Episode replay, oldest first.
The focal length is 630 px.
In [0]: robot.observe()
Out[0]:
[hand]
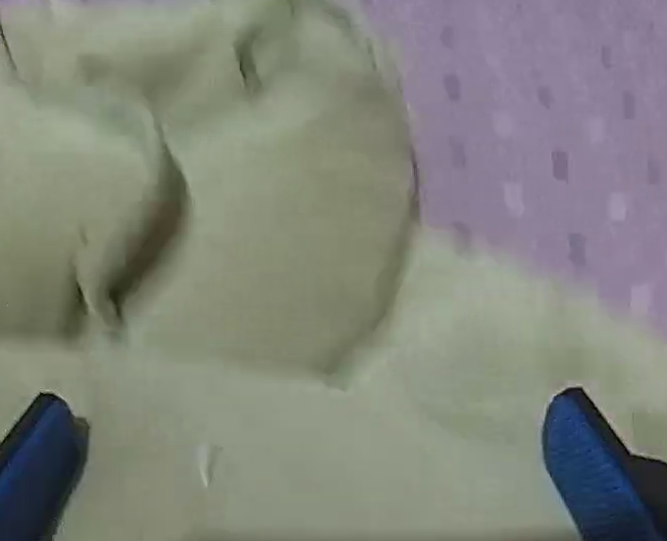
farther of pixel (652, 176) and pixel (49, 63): Pixel (652, 176)
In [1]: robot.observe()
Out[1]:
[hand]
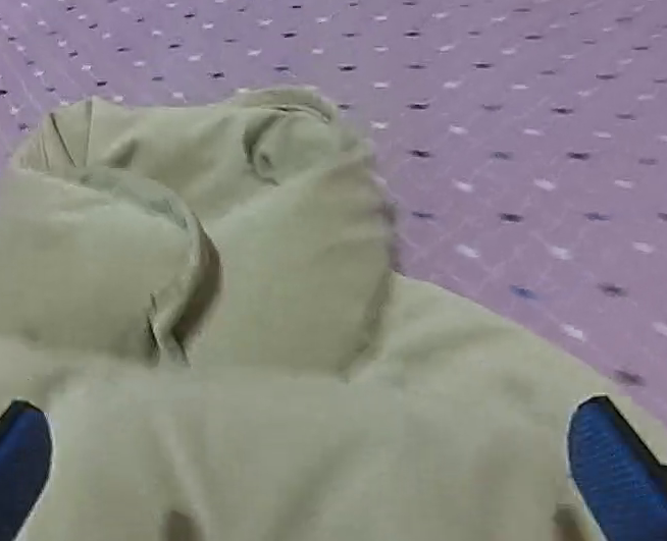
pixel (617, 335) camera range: 11 inches
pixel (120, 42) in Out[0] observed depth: 9 inches
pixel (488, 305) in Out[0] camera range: 7 inches
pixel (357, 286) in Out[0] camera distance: 7 inches
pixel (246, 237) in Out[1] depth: 10 inches
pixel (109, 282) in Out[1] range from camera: 10 inches
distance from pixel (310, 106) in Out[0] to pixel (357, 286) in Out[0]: 2 inches
